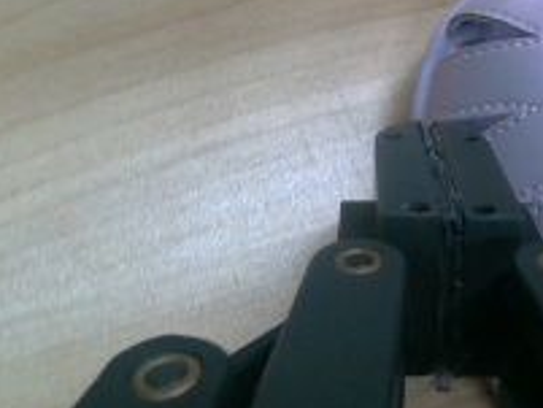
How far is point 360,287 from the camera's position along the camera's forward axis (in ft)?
0.229

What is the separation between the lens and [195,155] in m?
0.122

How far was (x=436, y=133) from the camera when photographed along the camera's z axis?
9.8cm

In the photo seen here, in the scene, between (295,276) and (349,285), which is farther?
(295,276)

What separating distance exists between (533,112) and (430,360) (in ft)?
0.142

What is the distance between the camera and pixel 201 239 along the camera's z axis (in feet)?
0.386

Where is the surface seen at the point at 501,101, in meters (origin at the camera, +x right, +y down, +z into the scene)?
(0.039, -0.018, 0.095)

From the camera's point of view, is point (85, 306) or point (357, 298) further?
point (85, 306)

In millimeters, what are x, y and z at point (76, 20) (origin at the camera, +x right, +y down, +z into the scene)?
(-39, -38, 129)

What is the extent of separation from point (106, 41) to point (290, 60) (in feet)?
0.124

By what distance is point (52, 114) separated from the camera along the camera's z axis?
12.2 cm

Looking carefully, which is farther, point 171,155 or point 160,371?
point 171,155

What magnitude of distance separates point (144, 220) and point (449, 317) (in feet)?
0.205

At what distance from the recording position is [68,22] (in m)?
0.129

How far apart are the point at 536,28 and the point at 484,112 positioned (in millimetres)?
17

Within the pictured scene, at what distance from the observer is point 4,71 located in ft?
0.407

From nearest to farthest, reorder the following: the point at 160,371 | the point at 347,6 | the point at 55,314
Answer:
the point at 160,371, the point at 55,314, the point at 347,6

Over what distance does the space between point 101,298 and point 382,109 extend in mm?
68

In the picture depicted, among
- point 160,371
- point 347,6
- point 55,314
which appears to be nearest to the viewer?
point 160,371

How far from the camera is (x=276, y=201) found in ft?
0.398

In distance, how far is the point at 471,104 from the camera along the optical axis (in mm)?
99

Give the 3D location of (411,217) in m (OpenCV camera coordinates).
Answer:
(0.019, 0.002, 0.077)

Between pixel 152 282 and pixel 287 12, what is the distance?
0.218ft
